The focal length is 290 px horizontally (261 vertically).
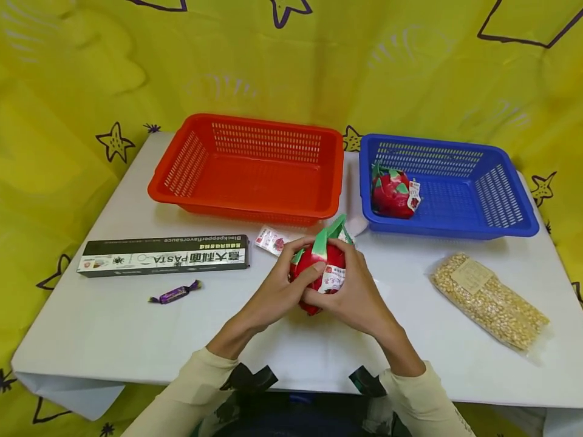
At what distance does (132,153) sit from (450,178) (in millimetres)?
802

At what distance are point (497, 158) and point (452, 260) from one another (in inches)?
11.69

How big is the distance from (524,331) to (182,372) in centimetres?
55.2

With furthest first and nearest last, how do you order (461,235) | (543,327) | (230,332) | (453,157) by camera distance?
1. (453,157)
2. (461,235)
3. (543,327)
4. (230,332)

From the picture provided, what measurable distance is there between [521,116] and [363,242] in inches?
18.32

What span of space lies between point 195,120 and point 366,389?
2.116ft

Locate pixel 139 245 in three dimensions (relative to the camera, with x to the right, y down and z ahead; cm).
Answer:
(-27.5, 5.5, 55.9)

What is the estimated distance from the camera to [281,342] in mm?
494

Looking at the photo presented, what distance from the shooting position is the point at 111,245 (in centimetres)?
56.0

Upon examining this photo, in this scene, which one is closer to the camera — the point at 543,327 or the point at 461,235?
the point at 543,327

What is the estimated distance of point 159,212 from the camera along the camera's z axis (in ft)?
2.11

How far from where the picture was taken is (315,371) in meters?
0.47

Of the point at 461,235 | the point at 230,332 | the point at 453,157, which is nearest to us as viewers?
the point at 230,332

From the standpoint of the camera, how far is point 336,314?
37.3 cm

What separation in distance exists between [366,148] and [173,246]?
447mm

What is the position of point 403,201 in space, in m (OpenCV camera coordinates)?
(0.226, -0.039, 0.560)

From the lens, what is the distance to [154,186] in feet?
1.80

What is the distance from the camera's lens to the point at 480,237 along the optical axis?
0.60 meters

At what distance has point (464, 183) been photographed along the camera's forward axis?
681mm

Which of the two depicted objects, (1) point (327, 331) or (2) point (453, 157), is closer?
(1) point (327, 331)

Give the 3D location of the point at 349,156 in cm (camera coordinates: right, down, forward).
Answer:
(15.4, -17.9, 73.9)

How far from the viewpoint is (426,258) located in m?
0.57
